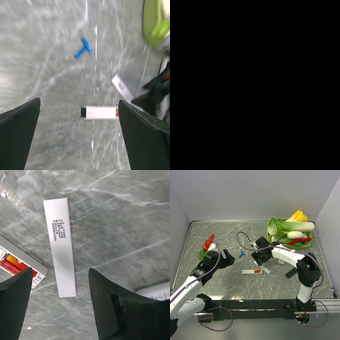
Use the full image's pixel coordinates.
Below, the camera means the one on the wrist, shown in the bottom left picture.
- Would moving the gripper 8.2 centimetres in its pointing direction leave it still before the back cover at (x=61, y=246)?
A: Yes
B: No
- B
